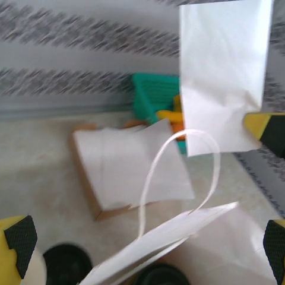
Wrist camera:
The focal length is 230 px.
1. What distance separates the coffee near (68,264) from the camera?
37.8 centimeters
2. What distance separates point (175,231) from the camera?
28.3 centimeters
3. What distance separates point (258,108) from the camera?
31.7 centimeters
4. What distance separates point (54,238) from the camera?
41.8 centimeters
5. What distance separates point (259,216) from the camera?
66.7 centimeters
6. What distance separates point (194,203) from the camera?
59.9 centimeters
